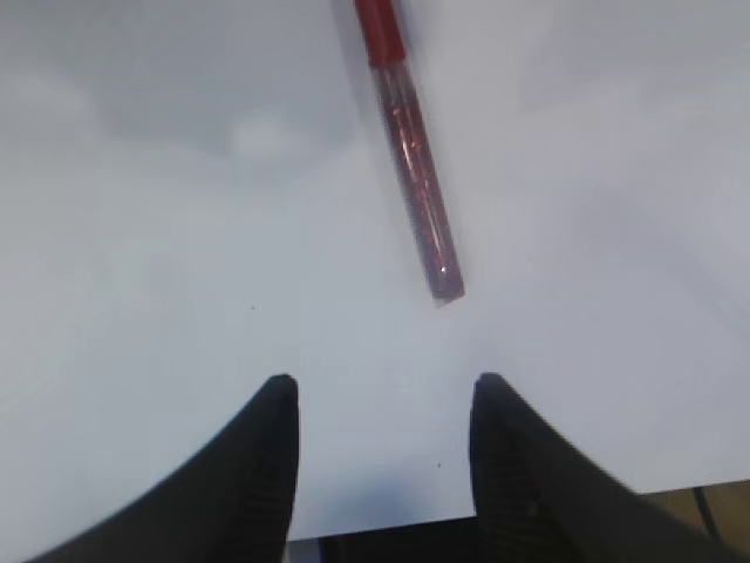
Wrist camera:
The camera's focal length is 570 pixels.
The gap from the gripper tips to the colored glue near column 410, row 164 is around 123 mm.
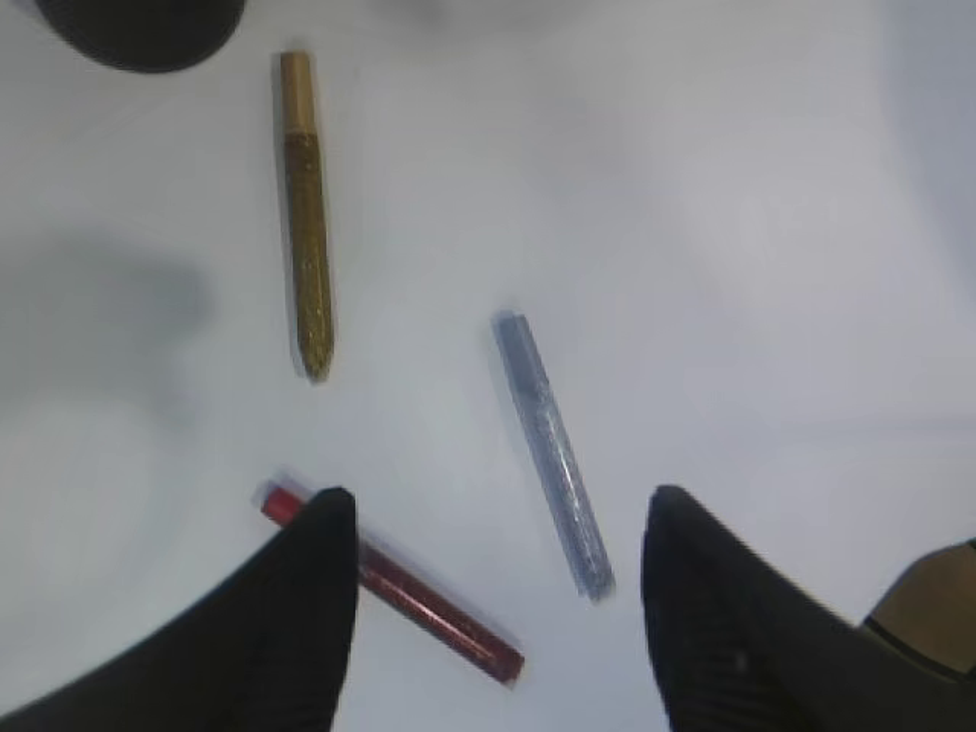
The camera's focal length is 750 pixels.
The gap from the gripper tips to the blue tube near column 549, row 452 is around 215 mm.
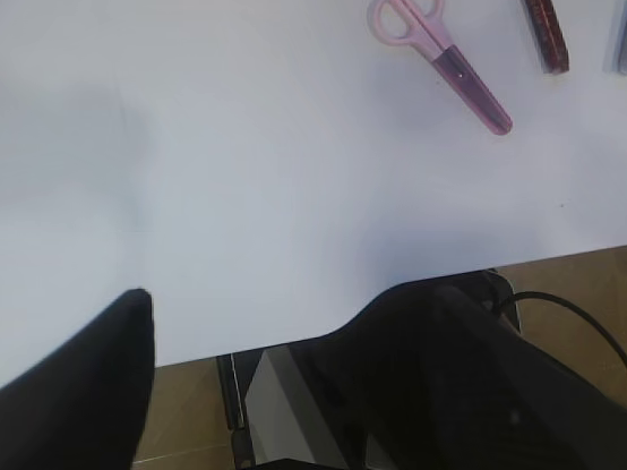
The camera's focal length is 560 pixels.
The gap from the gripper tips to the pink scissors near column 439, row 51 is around 297 mm.
